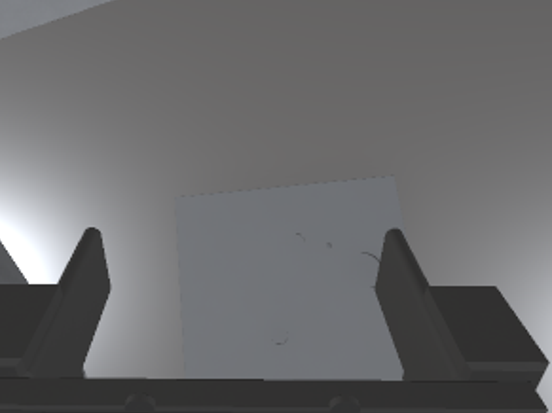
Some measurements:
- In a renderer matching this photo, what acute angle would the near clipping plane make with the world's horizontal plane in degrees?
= 11
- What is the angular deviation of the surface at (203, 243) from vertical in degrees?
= 90
